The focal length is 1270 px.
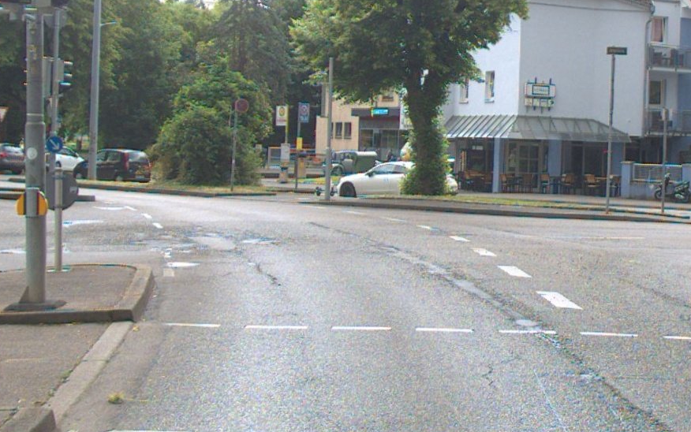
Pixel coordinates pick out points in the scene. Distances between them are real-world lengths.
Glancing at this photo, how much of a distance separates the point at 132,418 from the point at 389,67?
31.0 meters

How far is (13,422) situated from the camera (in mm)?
6563

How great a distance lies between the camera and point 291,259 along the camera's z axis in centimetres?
1746

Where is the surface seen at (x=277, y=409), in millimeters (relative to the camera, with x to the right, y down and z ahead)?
(-377, 1047, 7435)

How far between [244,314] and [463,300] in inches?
96.5

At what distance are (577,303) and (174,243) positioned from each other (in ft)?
28.3

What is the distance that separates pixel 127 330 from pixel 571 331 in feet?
11.9

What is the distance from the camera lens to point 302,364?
9049 millimetres

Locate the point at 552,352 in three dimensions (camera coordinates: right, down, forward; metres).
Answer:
(1.57, 0.99, 9.62)

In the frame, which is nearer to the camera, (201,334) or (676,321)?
(201,334)

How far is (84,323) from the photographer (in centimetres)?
1083

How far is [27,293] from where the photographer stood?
12420 mm

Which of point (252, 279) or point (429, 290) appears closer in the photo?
point (429, 290)

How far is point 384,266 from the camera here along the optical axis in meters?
16.4

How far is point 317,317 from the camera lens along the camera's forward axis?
11.4 metres

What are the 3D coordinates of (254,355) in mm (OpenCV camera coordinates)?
(-644, 952, 9412)

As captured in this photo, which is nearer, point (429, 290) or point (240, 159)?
point (429, 290)

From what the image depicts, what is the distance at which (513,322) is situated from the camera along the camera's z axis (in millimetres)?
11309

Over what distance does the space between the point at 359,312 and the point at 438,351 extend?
2193 mm

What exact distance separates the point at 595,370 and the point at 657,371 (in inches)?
17.0

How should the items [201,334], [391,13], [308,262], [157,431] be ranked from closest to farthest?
1. [157,431]
2. [201,334]
3. [308,262]
4. [391,13]

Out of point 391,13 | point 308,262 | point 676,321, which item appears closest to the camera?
point 676,321

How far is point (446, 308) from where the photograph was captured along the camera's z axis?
39.9 feet
